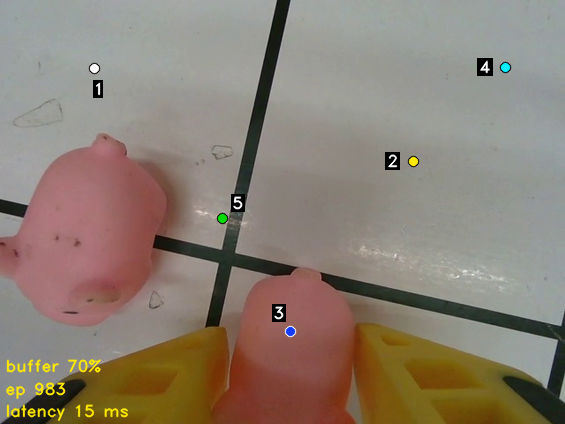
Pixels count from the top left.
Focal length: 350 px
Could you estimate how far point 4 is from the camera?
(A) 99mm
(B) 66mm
A
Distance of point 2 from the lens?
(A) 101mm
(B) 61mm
A
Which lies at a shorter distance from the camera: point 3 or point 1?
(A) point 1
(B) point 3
B
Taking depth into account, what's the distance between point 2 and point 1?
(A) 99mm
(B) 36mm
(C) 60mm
A
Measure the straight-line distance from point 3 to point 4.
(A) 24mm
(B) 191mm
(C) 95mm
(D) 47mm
C
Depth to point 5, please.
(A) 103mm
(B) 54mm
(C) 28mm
A
